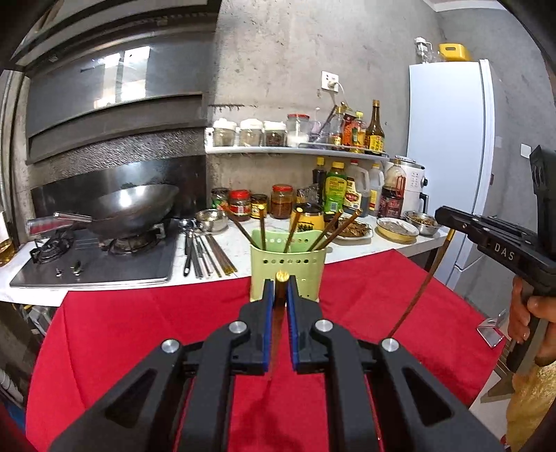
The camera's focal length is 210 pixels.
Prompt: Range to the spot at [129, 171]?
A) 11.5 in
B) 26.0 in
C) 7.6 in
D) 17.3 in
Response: B

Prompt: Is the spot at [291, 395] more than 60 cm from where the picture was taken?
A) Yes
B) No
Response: B

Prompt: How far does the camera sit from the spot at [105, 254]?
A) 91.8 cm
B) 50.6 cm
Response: B

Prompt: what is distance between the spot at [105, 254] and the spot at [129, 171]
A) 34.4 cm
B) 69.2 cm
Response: A

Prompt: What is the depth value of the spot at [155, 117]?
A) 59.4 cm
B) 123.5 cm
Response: A

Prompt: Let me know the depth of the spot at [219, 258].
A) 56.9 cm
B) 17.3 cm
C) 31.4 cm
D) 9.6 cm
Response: A

